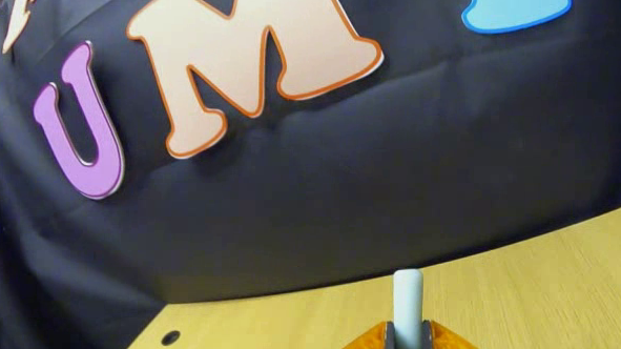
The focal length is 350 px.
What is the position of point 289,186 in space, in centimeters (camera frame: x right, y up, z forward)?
(-3.3, -2.0, 51.8)

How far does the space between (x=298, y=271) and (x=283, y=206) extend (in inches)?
5.73

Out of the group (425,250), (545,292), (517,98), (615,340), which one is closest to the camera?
(615,340)

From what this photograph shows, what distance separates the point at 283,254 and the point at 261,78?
32.7cm

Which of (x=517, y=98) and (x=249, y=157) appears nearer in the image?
(x=517, y=98)

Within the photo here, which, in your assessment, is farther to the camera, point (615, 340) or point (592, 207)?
point (592, 207)

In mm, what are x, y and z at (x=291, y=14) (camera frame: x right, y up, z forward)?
(-41, 252, 431)

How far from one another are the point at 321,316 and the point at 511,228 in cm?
34.6

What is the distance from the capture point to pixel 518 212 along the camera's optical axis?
449 millimetres

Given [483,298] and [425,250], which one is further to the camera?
[425,250]

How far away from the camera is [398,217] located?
0.497 m

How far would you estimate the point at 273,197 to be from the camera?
1.745 feet

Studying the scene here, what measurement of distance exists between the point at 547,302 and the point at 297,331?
1.209 ft

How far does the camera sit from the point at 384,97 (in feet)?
1.441

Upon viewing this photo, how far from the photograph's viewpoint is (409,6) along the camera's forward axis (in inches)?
15.44

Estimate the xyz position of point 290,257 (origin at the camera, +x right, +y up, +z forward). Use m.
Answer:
(-0.039, -0.159, 0.572)

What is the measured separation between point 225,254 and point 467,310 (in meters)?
0.429

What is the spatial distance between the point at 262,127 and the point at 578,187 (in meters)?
0.503

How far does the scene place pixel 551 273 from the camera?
0.343 meters

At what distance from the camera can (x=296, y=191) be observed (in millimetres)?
519

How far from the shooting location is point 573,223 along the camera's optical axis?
43.2 cm

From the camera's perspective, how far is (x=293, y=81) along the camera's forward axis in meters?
0.461

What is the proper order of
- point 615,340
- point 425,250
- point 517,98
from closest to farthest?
1. point 615,340
2. point 517,98
3. point 425,250
